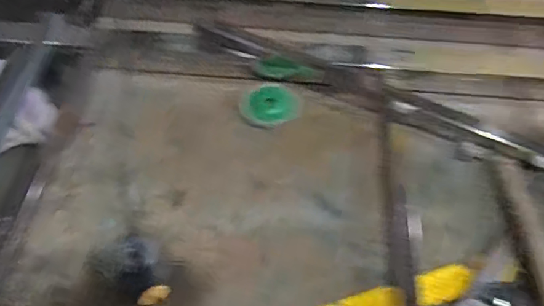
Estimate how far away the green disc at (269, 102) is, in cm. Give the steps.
Edges: (239, 105), (300, 105)
Real size ≈ 10.3 cm
Apparent size = 300 - 239 = 61 px
Focal length ≈ 480 px
Depth = focal length × real size / apparent size = 480 × 10.3 / 61 = 81.0 cm
